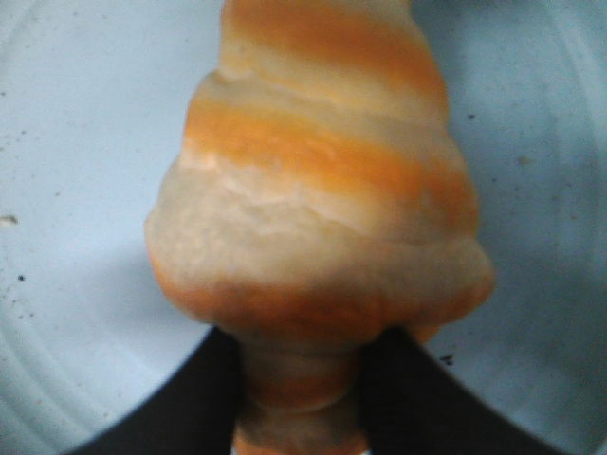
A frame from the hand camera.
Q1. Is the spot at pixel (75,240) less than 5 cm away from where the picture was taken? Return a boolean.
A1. False

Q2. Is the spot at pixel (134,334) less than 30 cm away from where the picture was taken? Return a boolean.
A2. True

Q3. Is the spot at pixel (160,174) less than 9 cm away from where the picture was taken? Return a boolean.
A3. False

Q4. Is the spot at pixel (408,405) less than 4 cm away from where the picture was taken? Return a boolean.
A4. False

